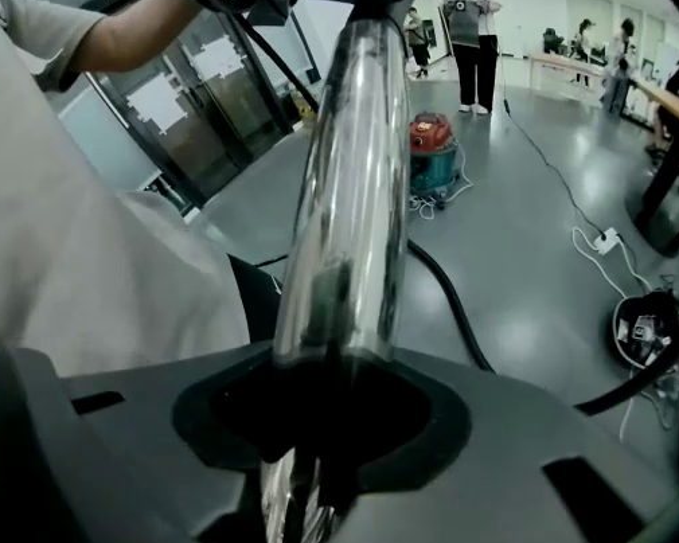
[request] The point at (456,104) is how far from the camera?
(A) 11.8 ft
(B) 5.7 ft
[reply] B
[request] Tell me how far into the scene the point at (418,70) sits, measured from the camera.
(A) 10.6 ft
(B) 18.9 ft
[reply] A
[request] What's nearer the camera in this picture, the point at (447,300) or the point at (195,182)?
(A) the point at (195,182)
(B) the point at (447,300)
[reply] B
[request] What distance is the point at (432,199) from the camera at?
(A) 7.0 ft
(B) 1.0 ft
(C) 3.7 ft
(D) 1.9 ft
[reply] C
